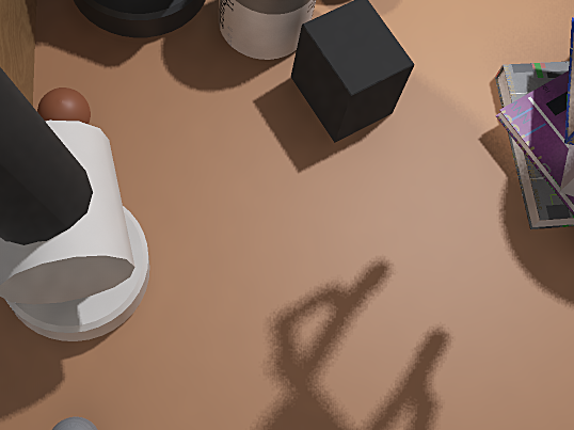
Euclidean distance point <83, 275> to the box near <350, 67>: 0.270 meters
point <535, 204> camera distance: 0.743 meters
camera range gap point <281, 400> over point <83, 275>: 0.112 meters
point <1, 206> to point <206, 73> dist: 0.337 meters
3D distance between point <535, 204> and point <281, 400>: 0.268 meters
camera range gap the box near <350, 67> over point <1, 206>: 0.223 meters
